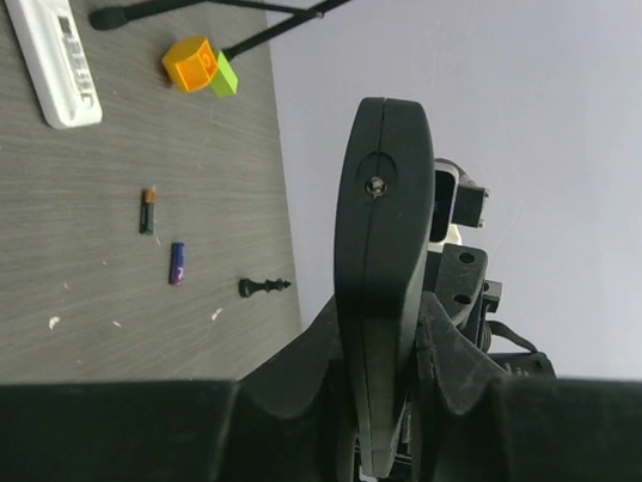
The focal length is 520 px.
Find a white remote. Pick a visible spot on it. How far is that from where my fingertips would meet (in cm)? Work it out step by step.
Where the fingertips would meet: at (378, 297), depth ~ 14.9 cm
White remote: at (44, 29), depth ~ 34.9 cm
Forward = object depth - fingertip depth = 34.9 - 14.9 = 20.0 cm
Right of the fingertips ~ -23.3 cm
Down from the fingertips ~ -15.8 cm
Distance = sqrt(forward**2 + right**2 + down**2) = sqrt(20.0**2 + (-23.3)**2 + (-15.8)**2) = 34.5 cm
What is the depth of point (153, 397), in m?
0.034
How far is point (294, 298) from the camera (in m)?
0.841
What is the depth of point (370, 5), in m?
0.839
